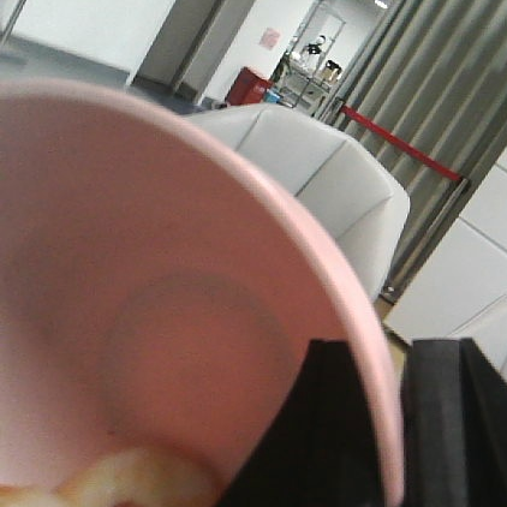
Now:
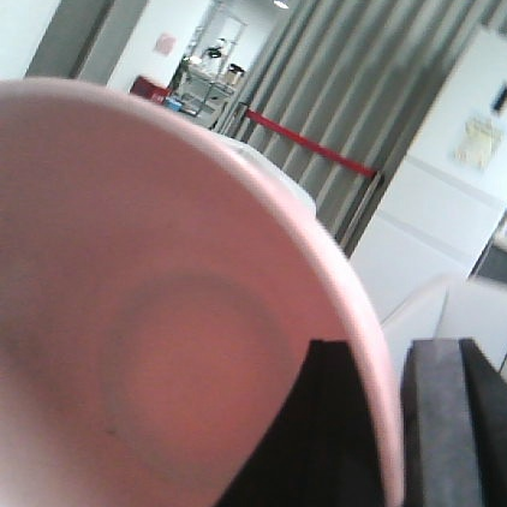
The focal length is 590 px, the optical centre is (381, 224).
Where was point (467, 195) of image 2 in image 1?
out of view
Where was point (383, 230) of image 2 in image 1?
[465, 235]
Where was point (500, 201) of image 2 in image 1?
out of view
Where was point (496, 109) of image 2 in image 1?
out of view
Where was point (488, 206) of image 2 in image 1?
out of view
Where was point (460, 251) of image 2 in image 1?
out of view
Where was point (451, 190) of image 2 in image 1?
out of view
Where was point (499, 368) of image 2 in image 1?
out of view
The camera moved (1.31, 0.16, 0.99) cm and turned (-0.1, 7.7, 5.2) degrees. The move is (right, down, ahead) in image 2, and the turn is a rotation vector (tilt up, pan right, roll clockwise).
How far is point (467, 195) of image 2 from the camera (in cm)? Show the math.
Same point in image 1: out of view, so can't triangulate
Depth by eye ≈ 298.0 cm
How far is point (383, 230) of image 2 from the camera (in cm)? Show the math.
Same point in image 1: (465, 235)
Lens distortion: small
Corrected for the turn = (465, 235) rotated by (0.1, -7.7, -5.2) degrees = (386, 230)
Shift in x = 386 - 383 = 3 px, too small to triangulate
Depth by eye ≈ 306.4 cm
